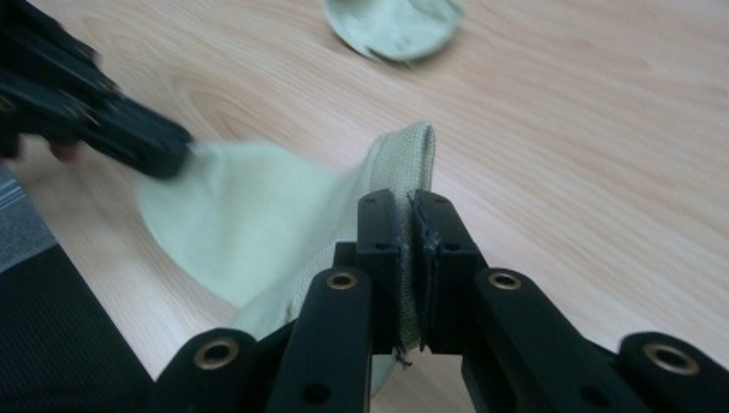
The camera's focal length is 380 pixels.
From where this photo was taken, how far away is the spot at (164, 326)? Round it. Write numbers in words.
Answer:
seven inches
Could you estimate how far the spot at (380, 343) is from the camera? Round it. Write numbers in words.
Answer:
three inches
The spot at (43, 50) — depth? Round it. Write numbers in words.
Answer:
seven inches
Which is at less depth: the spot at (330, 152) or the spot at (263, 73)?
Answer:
the spot at (330, 152)
